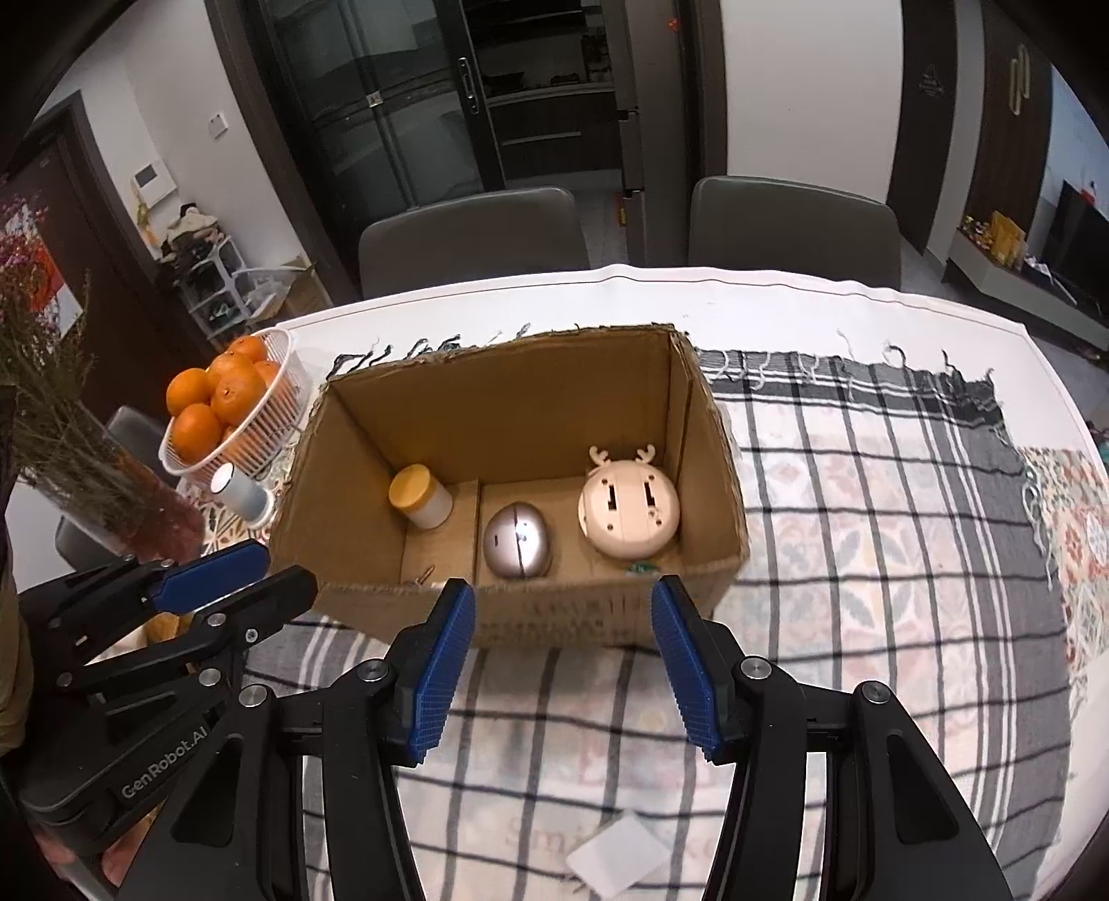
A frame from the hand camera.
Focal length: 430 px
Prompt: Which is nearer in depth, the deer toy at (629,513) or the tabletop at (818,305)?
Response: The deer toy is closer to the camera.

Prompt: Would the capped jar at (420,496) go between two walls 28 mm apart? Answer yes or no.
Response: no

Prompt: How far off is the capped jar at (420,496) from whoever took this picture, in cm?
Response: The capped jar at (420,496) sits about 31.2 cm away.

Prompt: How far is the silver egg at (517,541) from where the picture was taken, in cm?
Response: I'd say 30.0 cm.

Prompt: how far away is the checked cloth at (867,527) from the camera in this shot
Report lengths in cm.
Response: Approximately 29.1 cm.

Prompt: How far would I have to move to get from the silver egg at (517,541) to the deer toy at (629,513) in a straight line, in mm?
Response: Straight line: 81 mm.

